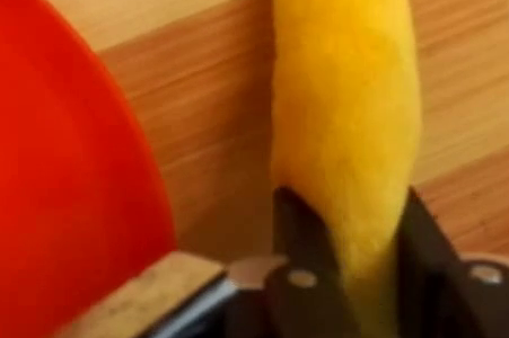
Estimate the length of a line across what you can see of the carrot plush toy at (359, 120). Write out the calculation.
True span ≈ 2.8 cm
Edges: (272, 120), (422, 120)
Span in pixels = 422 - 272 = 150 px
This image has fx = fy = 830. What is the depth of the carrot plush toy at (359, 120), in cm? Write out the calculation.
Depth = focal length × true span / span in pixels = 830 × 2.8 / 150 = 15.5 cm
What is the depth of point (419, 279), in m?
0.135
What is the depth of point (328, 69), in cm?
15.2
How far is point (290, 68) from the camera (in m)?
0.158
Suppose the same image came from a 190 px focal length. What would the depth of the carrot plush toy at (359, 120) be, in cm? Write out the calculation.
Depth = focal length × true span / span in pixels = 190 × 2.8 / 150 = 3.5 cm
